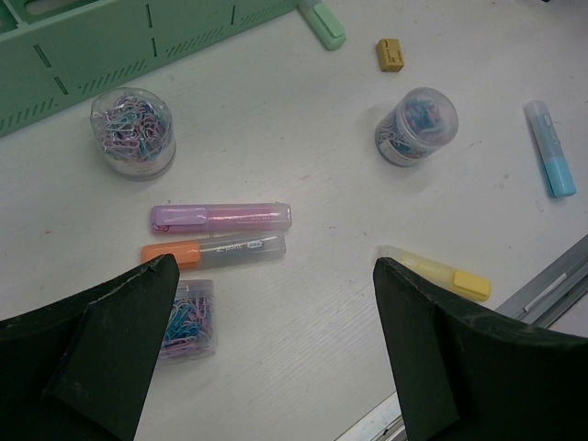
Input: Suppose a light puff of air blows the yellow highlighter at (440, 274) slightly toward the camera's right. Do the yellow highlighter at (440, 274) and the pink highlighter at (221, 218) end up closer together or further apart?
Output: Further apart
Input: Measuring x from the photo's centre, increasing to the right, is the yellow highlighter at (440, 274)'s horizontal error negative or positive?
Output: Positive
